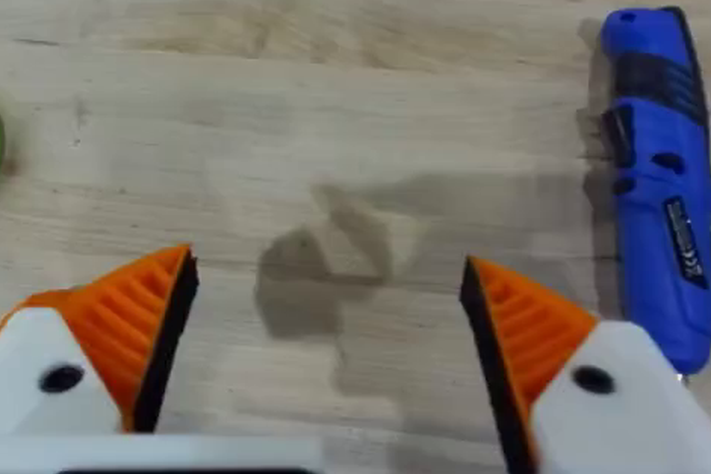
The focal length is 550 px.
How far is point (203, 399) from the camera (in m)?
0.358
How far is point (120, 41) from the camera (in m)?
0.363
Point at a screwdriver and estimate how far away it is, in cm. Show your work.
Position in the image: (657, 183)
Edge pixels: (644, 8), (683, 372)
Size in pixels = √((683 - 644)² + (372 - 8)²) = 366 px
Real size ≈ 20.2 cm
Depth = focal length × real size / size in pixels = 550 × 20.2 / 366 = 30.4 cm
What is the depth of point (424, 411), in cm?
34.7
